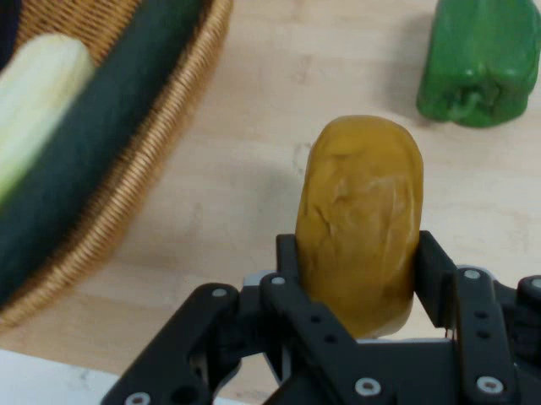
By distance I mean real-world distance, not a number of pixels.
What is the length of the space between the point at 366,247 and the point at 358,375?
79 millimetres

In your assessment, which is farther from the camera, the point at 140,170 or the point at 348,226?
the point at 140,170

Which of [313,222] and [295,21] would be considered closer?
[313,222]

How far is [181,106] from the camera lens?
306 millimetres

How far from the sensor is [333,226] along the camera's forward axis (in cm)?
17.3

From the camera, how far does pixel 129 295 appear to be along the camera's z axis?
32.1cm

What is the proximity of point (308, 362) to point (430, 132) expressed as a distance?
0.263m

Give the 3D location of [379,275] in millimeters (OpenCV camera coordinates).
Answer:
(37, 25, 173)

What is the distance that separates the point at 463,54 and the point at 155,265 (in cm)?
22.6

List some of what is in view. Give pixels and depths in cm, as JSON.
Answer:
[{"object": "brownish-yellow potato", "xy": [363, 222], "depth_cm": 17.1}]

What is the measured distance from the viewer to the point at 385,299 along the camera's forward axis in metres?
0.176

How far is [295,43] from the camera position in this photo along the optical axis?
1.223ft

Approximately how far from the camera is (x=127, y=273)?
1.069 feet

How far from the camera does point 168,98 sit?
0.298 metres

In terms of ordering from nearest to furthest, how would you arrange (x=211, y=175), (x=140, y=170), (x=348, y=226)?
(x=348, y=226) < (x=140, y=170) < (x=211, y=175)

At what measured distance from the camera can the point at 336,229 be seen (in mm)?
172

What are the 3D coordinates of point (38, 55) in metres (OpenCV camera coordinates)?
(-0.147, -0.093, 0.326)

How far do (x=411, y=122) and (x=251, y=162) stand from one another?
0.110 metres
